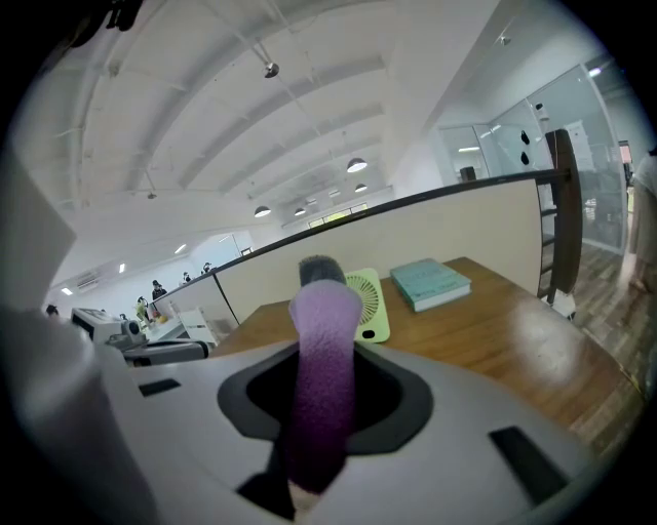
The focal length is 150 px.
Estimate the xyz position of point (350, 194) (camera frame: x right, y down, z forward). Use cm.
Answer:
(77.8, -266.5, 561.9)

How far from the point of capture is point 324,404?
6.5 centimetres

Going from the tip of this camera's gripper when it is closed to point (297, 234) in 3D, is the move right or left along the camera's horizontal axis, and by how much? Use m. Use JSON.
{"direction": "left", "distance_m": 0.137}

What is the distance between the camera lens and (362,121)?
3064mm

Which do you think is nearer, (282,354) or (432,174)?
(282,354)

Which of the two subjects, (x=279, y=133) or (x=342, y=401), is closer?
(x=342, y=401)

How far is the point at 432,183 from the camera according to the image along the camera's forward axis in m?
2.774

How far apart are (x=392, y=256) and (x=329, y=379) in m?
0.571

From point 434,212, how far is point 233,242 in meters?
6.326

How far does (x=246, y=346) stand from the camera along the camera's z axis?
1.482ft

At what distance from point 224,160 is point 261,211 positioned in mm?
1831

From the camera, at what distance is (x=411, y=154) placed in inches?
116.63

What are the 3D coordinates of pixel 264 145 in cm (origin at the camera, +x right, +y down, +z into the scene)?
(-161.6, -291.7, 309.0)

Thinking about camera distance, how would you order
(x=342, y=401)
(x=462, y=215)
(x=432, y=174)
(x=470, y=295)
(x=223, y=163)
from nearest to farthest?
(x=342, y=401)
(x=470, y=295)
(x=462, y=215)
(x=432, y=174)
(x=223, y=163)

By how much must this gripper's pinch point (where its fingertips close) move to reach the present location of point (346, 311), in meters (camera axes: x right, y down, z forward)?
(0.018, -0.022, -0.007)

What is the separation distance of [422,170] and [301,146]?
3.087 m

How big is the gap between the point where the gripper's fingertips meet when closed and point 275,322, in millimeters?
527

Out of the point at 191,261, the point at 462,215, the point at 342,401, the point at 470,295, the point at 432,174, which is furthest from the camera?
the point at 191,261

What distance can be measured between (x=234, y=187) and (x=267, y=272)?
4.849m

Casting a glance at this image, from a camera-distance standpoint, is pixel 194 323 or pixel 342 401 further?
pixel 194 323

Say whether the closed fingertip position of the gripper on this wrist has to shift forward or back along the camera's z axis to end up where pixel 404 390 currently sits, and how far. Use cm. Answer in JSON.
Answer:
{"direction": "back", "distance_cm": 6.0}

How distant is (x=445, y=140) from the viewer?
217.3 cm

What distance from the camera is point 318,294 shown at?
0.105 metres

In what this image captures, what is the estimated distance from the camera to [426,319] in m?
0.313

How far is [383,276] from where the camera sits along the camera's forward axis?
0.606 metres

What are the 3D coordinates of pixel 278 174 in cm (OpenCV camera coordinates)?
(-163.9, -283.5, 440.9)

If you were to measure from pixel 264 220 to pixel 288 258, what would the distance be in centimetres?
570.5
